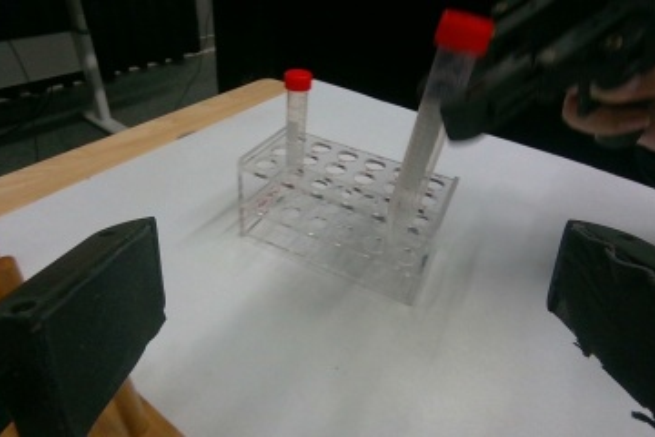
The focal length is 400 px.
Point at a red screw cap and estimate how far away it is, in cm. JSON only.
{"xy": [464, 31], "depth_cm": 15.4}
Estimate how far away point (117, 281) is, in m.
0.07
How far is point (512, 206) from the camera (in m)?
0.41
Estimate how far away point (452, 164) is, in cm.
47.1
